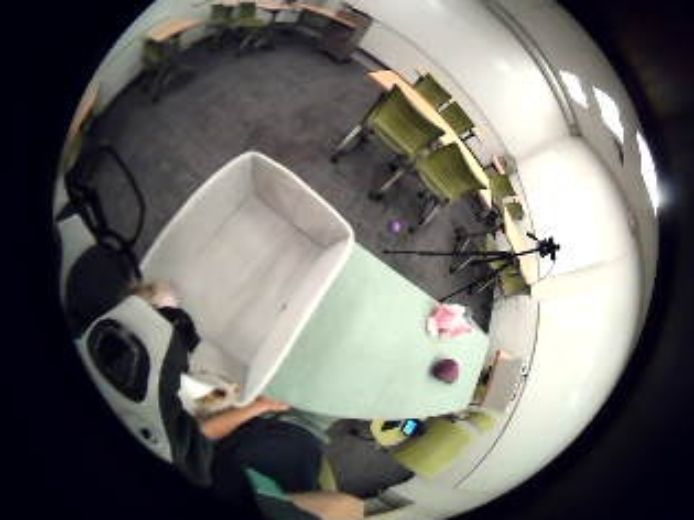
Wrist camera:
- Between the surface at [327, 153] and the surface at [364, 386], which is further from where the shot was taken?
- the surface at [327, 153]
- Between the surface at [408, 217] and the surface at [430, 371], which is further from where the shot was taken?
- the surface at [408, 217]
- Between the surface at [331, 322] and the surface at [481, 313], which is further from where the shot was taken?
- the surface at [481, 313]
